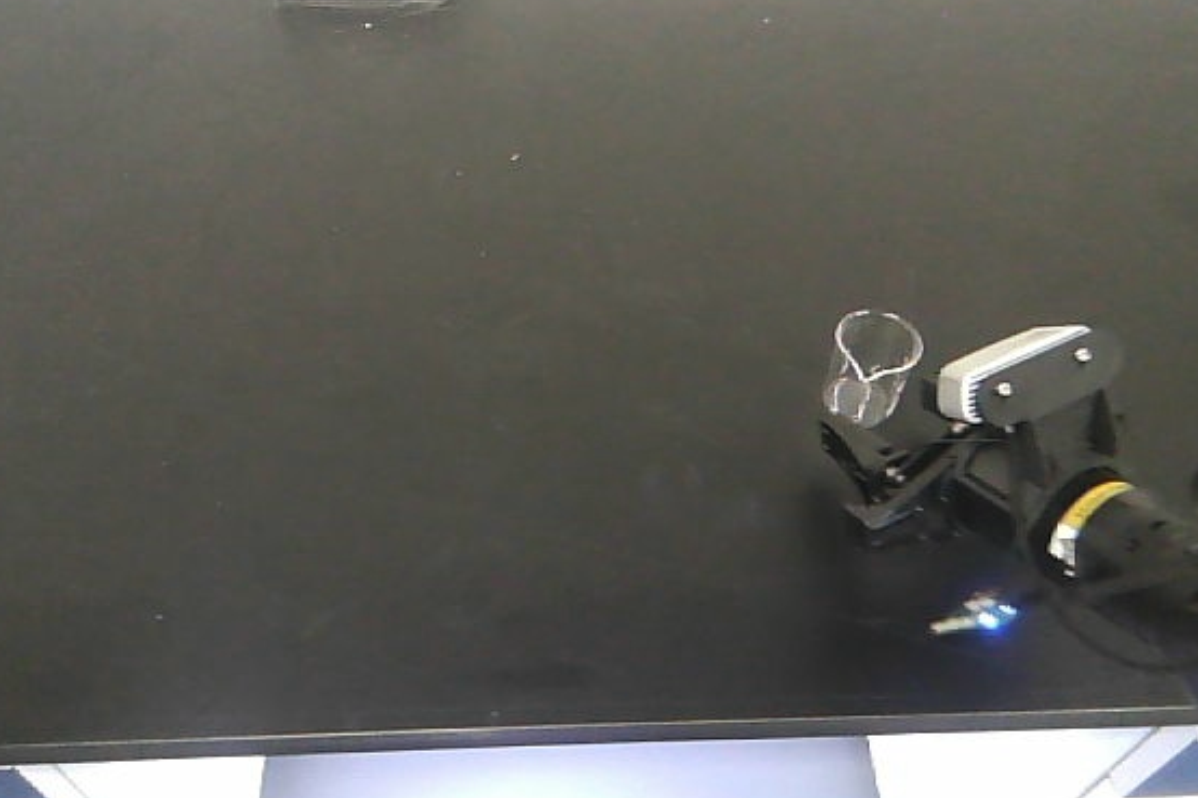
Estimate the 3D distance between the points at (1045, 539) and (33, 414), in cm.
57.1
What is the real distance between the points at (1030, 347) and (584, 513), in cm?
25.1
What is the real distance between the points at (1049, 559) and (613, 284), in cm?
33.9
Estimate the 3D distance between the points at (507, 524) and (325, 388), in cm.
14.9
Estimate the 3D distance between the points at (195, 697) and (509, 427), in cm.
22.9
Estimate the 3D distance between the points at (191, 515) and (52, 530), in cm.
7.5
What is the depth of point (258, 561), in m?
0.581
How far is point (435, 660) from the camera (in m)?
0.545
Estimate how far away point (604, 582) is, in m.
0.575
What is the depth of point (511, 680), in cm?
54.0
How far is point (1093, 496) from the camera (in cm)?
48.0
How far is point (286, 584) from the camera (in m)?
0.574
